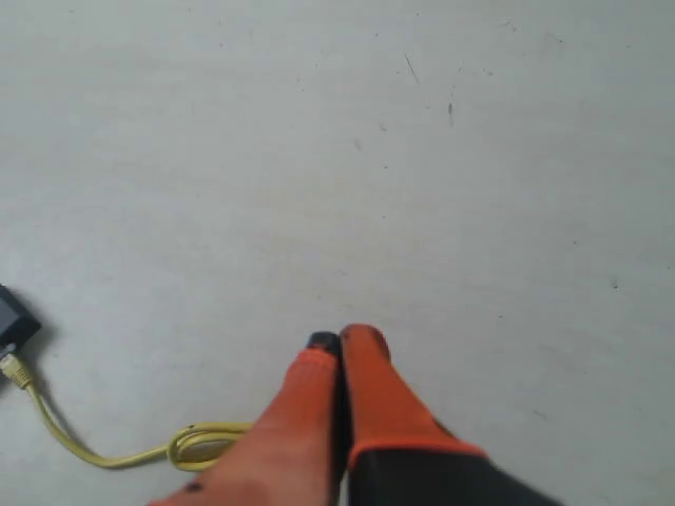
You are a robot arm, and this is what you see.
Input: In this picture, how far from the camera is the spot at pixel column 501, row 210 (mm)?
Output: 397 mm
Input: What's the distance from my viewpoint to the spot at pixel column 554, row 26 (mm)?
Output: 483 mm
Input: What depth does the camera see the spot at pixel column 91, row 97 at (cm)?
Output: 47.4 cm
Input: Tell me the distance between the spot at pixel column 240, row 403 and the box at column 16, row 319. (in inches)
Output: 6.7 in
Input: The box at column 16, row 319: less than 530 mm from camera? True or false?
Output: true
